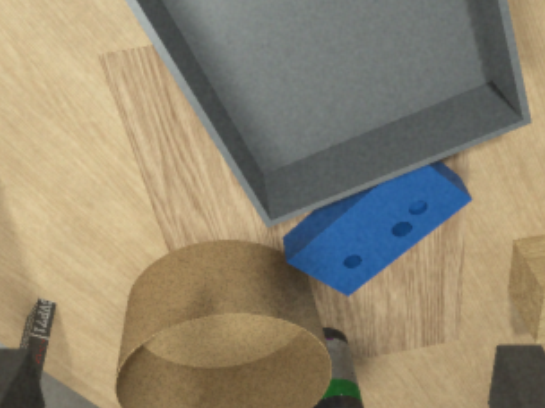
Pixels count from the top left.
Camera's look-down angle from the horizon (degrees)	48
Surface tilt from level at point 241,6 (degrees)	0
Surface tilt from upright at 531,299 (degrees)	0
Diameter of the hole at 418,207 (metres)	0.02
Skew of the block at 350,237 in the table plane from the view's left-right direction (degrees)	48
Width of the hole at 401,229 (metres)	0.02
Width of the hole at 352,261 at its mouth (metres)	0.02
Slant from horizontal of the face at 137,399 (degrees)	87
